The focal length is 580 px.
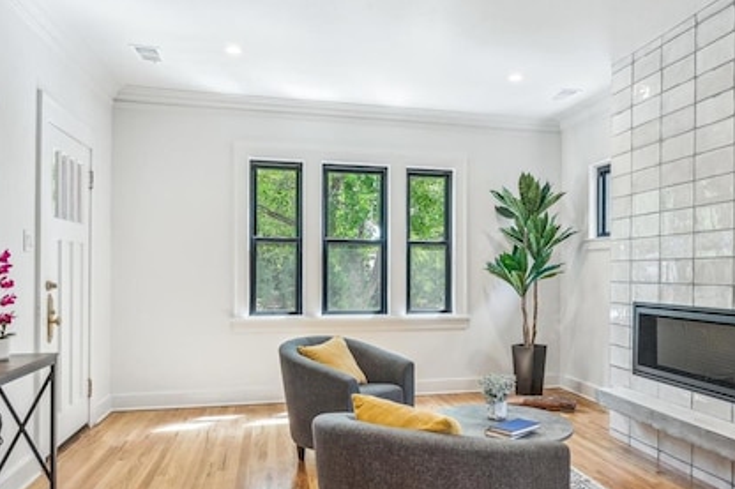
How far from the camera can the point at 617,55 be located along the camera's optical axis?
3952mm

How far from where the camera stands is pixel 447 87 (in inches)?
185

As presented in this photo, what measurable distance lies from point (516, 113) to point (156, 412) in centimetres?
411

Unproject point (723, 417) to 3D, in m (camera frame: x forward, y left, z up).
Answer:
(2.89, -1.92, -0.93)

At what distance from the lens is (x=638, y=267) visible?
368 cm

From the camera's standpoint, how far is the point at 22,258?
3297mm

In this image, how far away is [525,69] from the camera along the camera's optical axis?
4.28 m

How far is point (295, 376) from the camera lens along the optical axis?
333 centimetres

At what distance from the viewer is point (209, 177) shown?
5.12 meters

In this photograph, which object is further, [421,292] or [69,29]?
[421,292]

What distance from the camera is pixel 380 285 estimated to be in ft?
17.7

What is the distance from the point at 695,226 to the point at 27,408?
3.84 metres

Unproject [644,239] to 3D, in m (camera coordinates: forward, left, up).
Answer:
(3.63, -1.81, 0.03)

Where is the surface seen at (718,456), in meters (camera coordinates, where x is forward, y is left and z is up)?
(2.85, -1.87, -1.13)

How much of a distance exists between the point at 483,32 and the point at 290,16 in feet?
3.86

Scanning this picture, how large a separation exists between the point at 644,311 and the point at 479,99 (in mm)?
2353

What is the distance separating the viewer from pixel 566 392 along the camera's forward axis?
5258 millimetres

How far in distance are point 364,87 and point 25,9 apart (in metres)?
2.28

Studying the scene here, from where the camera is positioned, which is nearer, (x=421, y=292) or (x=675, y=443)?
(x=675, y=443)

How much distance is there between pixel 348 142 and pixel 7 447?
11.4 feet

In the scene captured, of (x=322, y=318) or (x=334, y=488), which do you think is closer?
(x=334, y=488)

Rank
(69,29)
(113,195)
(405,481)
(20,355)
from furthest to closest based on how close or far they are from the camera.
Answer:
(113,195), (69,29), (20,355), (405,481)

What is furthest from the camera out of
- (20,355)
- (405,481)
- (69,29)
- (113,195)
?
(113,195)
